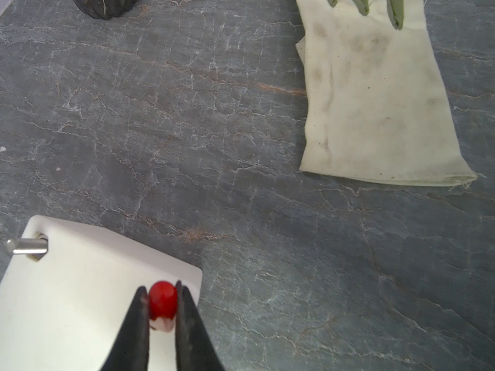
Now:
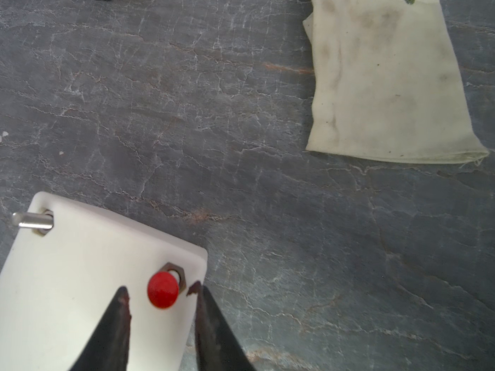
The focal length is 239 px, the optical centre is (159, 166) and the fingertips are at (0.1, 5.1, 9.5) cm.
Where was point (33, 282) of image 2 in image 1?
[26, 308]
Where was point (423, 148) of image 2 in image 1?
[413, 171]
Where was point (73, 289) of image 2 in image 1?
[66, 315]
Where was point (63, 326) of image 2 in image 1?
[56, 354]
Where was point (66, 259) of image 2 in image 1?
[60, 284]
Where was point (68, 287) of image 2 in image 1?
[61, 314]
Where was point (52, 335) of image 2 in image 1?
[45, 363]
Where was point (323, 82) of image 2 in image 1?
[316, 104]
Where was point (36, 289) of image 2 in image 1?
[29, 316]
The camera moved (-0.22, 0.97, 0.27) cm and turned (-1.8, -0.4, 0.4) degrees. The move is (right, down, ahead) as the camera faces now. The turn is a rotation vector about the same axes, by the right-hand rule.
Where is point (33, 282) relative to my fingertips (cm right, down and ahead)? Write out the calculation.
In image 1: (26, 308)
Lens distortion: small
Corrected for the turn = (26, 308) rotated by (1.8, 0.4, -0.4) degrees = (31, 298)
Shift in y = 298 - 282 = 16 px
Pixels from centre = 298 - 166 = 132 px
Depth = (focal length * move down - pixels from centre * move ahead) / shift = (239 * 0.97 - 132 * 0.27) / 16 = (231.83 - 35.64) / 16 = 196.19 / 16 = 12.3 cm
Right of the camera ≈ -6.6 cm
Down from the camera ≈ 5.5 cm
From the fingertips = (right, down, depth) - fingertips = (-6.6, 5.5, 12.3) - (0.1, 5.1, 9.5) = (-6.7, 0.4, 2.8) cm
Would closing now pinch that exact spot? no
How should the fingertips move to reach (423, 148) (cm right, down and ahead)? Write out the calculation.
In image 1: (413, 171)
Lens distortion: small, but non-square pixels can throw off triangulation
Depth ≈ 20.1 cm
Right of the camera = (x - centre x) * depth / focal length = (423 - 159) * 20.1 / 239 = 22.2 cm
Down from the camera = (y - centre y) * depth / focal length = (148 - 166) * 20.1 / 239 = -1.5 cm
From the fingertips = (right, down, depth) - fingertips = (22.2, -1.5, 20.1) - (0.1, 5.1, 9.5) = (22.1, -6.6, 10.6) cm
Would closing now pinch that exact spot? no
